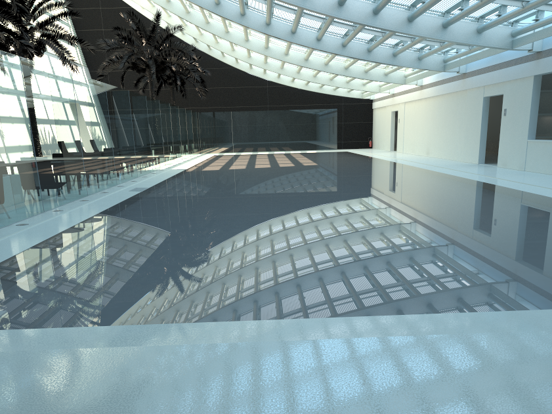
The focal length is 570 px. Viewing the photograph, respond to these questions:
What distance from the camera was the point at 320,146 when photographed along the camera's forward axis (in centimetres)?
4038

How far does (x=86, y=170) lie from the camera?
543 inches

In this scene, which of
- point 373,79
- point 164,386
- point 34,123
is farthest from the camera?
point 373,79

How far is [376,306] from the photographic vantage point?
14.9 ft

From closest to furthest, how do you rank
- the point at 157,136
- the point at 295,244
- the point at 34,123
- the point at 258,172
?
the point at 295,244 < the point at 34,123 < the point at 258,172 < the point at 157,136

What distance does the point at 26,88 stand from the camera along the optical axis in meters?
10.7

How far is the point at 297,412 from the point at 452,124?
23236mm

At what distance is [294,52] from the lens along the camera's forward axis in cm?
2849

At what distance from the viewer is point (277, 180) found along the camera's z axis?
17327 millimetres

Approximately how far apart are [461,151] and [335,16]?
9186 millimetres

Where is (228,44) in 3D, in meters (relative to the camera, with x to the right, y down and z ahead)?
(-2.65, -8.84, 34.31)

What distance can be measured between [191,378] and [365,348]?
1112mm

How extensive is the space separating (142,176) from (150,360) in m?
17.1

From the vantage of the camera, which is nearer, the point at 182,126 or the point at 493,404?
the point at 493,404

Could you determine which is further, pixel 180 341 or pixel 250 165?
pixel 250 165

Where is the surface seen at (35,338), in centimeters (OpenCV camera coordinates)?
(-170, 92, 397)

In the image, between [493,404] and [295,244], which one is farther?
[295,244]

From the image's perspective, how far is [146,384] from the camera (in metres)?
3.05

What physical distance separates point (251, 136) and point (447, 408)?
38042mm

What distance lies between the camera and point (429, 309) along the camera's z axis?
14.4 ft

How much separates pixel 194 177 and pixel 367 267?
14.0 metres

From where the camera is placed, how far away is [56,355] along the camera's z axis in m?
3.54

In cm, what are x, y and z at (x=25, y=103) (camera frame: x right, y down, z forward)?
(-435, -175, 1058)
